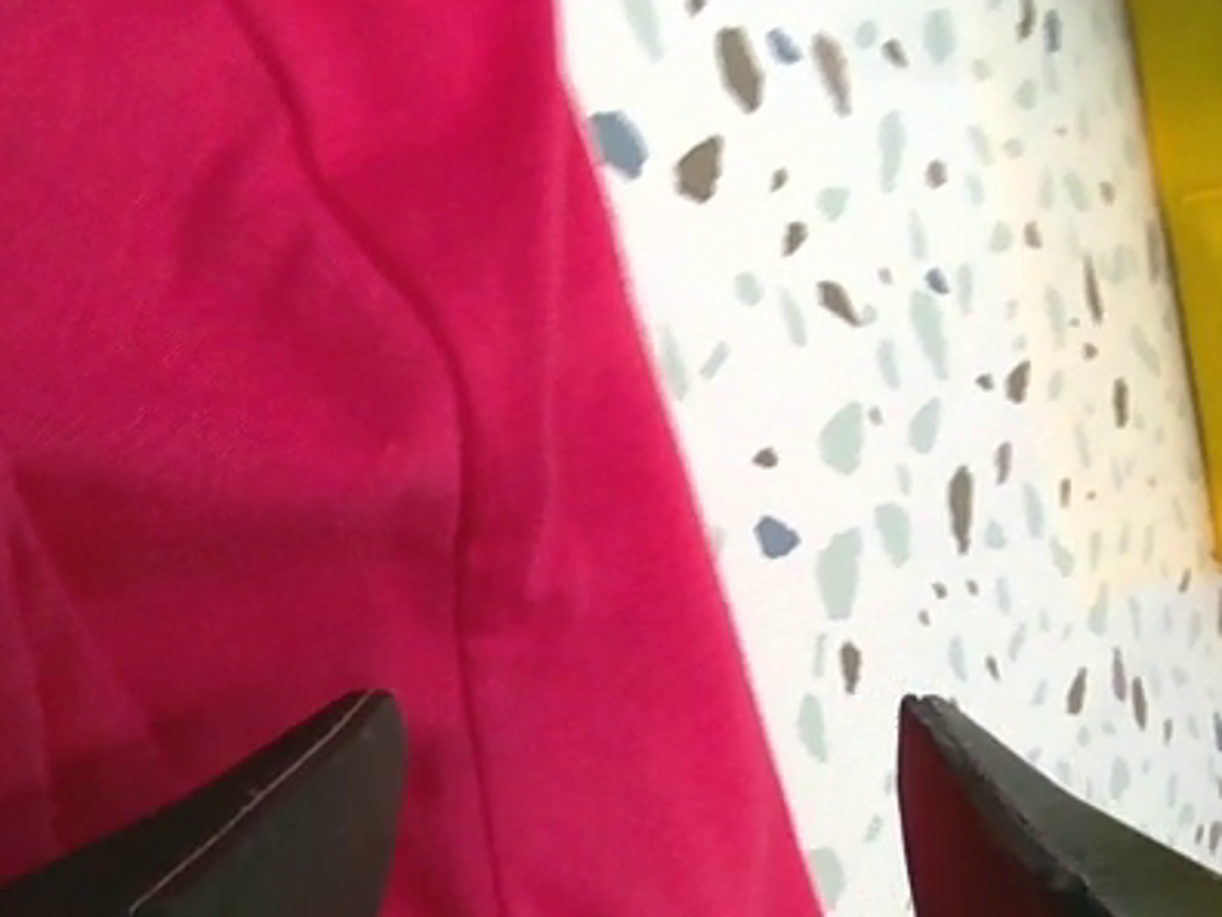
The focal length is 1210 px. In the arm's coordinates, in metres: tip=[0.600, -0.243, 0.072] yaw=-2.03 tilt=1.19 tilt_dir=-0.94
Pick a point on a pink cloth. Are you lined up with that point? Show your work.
Pink cloth: pixel (180, 372)
Going straight down, the gripper lands at: (434, 704)
Gap right in the picture ~ -0.042 m
Gap up in the picture ~ 0.040 m
Picture right, in the arm's axes = (cos(yaw), sin(yaw)) = (cos(-2.03), sin(-2.03)) = (-0.443, -0.896)
Picture up, in the arm's axes = (-sin(yaw), cos(yaw)) = (0.896, -0.443)
Move = gap right * picture right + gap up * picture up = -0.042 * (-0.443, -0.896) + 0.040 * (0.896, -0.443) = (0.054, 0.020) m
Goal = tip + move = (0.600, -0.243) + (0.054, 0.020) = (0.654, -0.223) m
Length of the move = sqrt(0.054**2 + 0.020**2) = 0.058 m
Lined up (within 0.02 m)? 0.058 >= 0.02, so no
